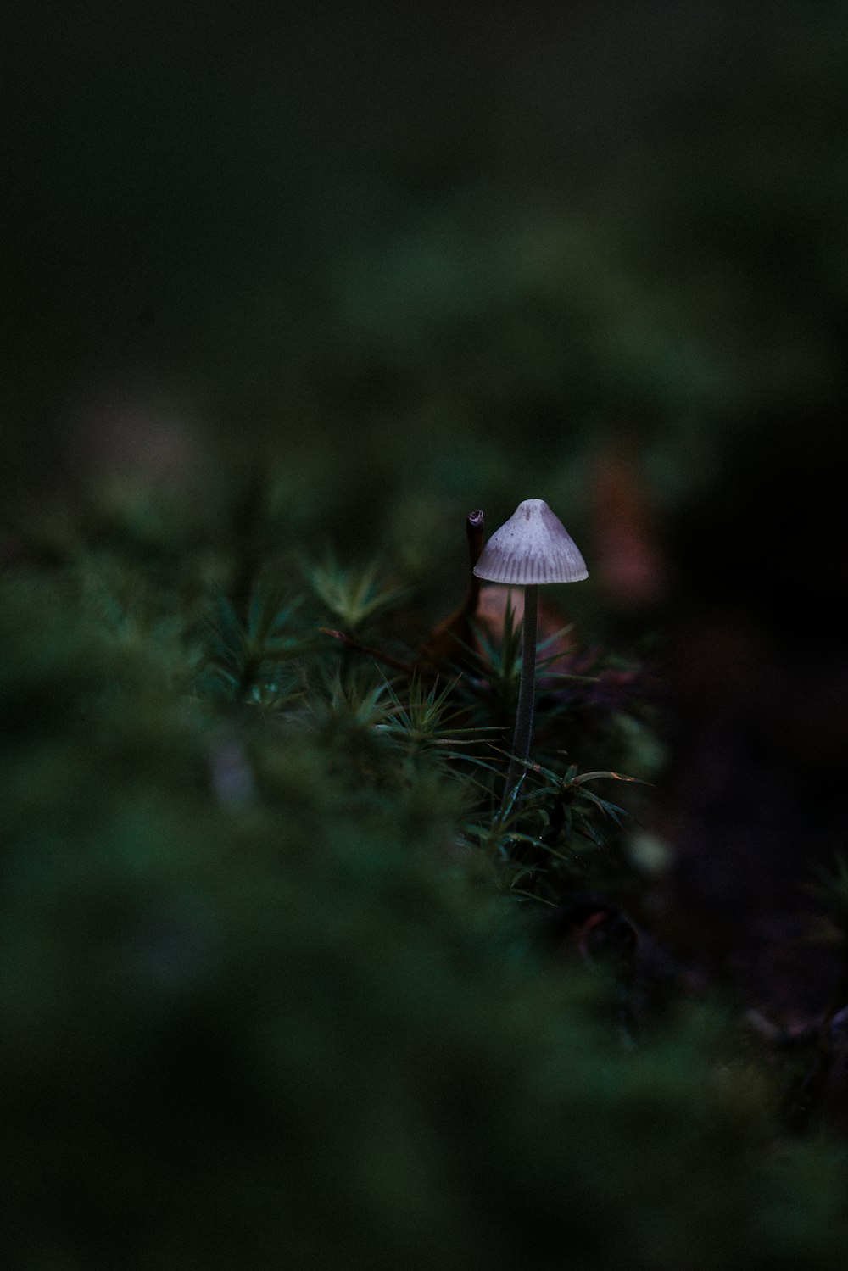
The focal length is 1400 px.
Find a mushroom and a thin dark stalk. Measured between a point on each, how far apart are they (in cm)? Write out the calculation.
Mushroom: at (527, 570), depth ≈ 22.2 cm
Thin dark stalk: at (524, 690), depth ≈ 22.7 cm
Difference in the image plane ≈ 1.9 cm
Depth difference = 22.7 − 22.2 = 0.5 cm
Straight-line distance = √(difference in the image plane² + depth difference²) = √(1.9² + 0.5²) = 2.0 cm
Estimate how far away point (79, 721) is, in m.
0.185
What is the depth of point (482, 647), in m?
0.245
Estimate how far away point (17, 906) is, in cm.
15.8
